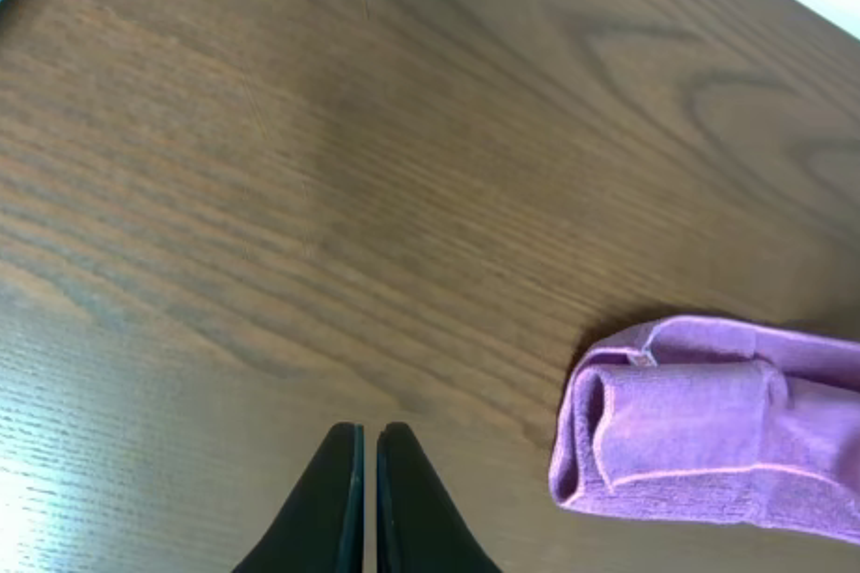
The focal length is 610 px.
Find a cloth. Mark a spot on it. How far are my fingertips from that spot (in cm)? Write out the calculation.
Where the fingertips would meet: pixel (360, 453), depth: about 9.5 cm
Cloth: pixel (737, 422), depth: about 37.0 cm
Forward = object depth - fingertip depth = 37.0 - 9.5 = 27.5 cm
Right of the fingertips: about 23.0 cm
Down from the fingertips: about 8.0 cm
Total distance = sqrt(forward^2 + right^2 + down^2) = sqrt(27.5^2 + 23.0^2 + 8.0^2) = 36.7 cm
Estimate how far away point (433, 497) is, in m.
0.068
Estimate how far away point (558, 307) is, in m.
0.362
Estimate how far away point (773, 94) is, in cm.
42.4
